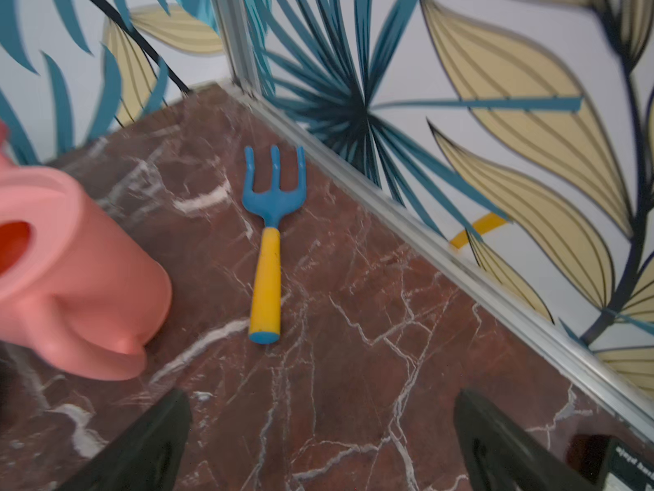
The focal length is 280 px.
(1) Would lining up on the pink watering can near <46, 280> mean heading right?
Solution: No.
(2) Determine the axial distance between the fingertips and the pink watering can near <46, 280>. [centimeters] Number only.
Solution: 6.3
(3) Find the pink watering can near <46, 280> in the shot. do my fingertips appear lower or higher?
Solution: Lower.
